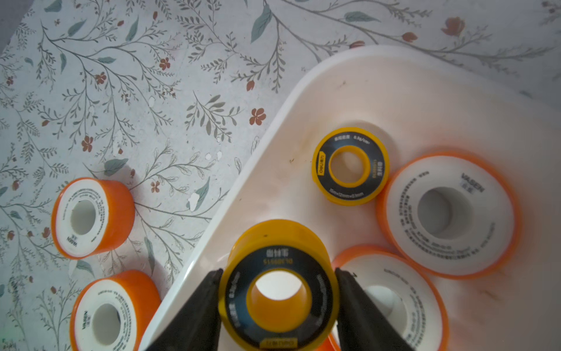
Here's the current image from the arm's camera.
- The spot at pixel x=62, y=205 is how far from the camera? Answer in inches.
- About 7.7 inches from the camera.
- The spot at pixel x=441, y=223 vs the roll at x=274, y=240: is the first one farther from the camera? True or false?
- true
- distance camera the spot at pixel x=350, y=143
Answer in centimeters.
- The depth is 14.7 centimeters.
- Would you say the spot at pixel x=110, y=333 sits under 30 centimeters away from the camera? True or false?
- true
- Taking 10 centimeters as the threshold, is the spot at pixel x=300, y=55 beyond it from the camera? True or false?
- true
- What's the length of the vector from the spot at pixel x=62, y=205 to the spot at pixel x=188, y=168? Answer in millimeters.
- Around 129 millimeters.
